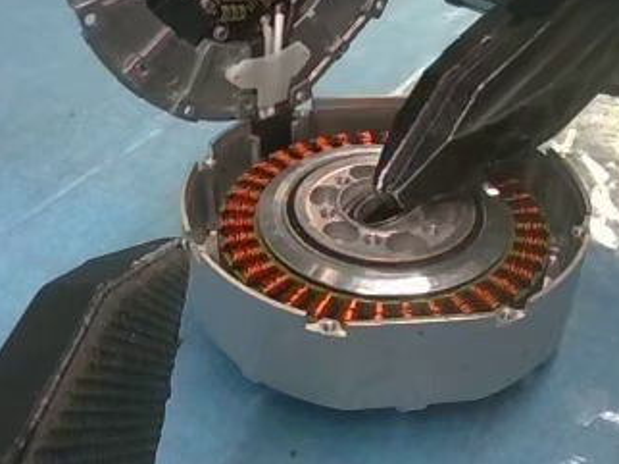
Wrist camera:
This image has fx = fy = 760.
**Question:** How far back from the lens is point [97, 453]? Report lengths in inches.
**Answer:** About 3.0 inches.

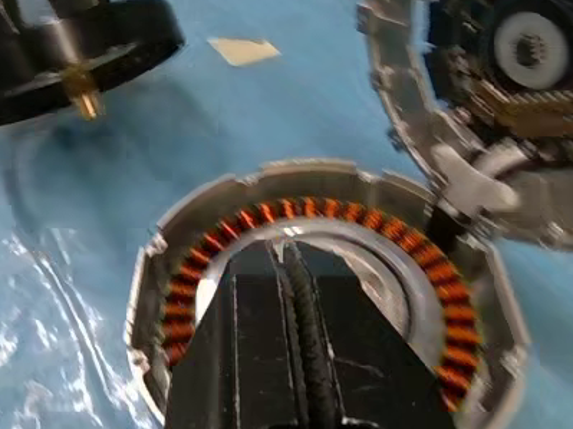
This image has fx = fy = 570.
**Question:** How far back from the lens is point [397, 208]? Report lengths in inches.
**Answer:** About 6.5 inches.

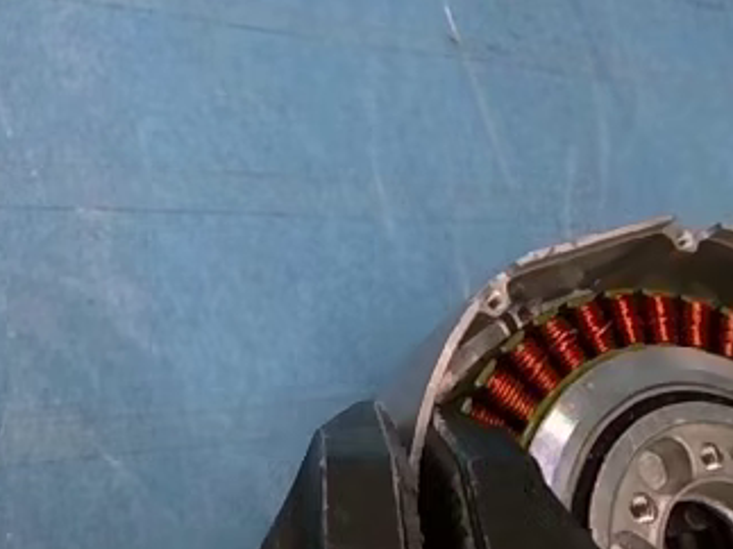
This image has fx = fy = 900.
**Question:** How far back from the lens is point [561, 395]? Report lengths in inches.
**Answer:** About 4.4 inches.

